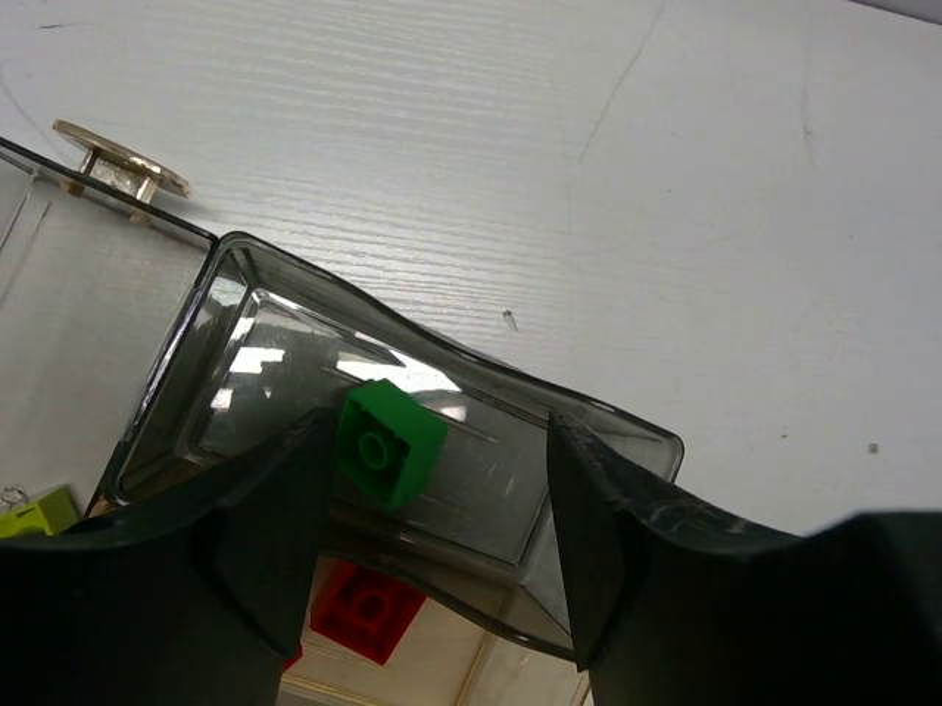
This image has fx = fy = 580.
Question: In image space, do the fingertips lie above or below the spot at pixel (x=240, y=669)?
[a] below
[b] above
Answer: [b] above

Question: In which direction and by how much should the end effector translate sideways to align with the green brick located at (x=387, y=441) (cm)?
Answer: Left 1.8 cm.

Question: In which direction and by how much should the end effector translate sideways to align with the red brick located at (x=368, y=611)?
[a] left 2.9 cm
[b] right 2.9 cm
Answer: [a] left 2.9 cm

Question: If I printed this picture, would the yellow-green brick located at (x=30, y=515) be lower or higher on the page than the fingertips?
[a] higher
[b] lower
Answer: [b] lower

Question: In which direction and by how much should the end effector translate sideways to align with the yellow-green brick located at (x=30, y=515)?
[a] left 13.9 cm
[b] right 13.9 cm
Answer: [a] left 13.9 cm

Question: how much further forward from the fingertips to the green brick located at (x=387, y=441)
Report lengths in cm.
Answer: 1.7 cm.

